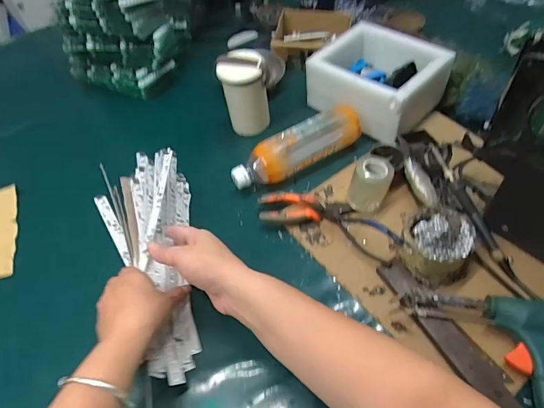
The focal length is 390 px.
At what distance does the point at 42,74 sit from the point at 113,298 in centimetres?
67.4

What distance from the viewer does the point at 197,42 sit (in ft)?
2.879

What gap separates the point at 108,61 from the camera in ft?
2.473

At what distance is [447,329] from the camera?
43.4 cm

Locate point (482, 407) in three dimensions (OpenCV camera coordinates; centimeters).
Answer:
(15.8, 15.3, 28.5)

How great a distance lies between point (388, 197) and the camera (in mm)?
573

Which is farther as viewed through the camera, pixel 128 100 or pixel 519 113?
pixel 128 100

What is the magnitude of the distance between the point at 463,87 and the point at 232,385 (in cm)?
59.3

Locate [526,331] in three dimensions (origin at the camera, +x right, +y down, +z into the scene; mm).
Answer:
(271, 135, 405)

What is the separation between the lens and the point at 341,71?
2.059 ft

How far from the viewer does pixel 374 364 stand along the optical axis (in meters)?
0.317

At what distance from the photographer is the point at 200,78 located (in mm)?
867

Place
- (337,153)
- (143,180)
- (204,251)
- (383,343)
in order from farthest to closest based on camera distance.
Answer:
(337,153), (143,180), (204,251), (383,343)

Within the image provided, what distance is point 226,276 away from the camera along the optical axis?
38.2 centimetres

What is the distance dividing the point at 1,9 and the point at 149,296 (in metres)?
2.540

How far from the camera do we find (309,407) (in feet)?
1.360

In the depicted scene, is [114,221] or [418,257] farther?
[114,221]

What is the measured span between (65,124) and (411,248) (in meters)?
0.712

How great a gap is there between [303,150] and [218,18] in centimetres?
52.6

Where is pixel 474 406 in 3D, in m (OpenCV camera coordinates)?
(0.152, 0.151, 0.285)

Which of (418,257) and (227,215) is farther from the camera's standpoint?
(227,215)

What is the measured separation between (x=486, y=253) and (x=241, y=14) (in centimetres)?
80.2

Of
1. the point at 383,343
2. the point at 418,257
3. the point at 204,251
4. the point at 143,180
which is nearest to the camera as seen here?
the point at 383,343
